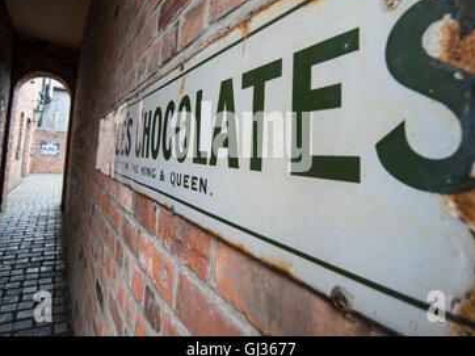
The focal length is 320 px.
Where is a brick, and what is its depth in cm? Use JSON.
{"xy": [274, 298], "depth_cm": 25.8}
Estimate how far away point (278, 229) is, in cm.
25.5
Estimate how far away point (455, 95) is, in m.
0.221
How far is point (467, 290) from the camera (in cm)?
21.6
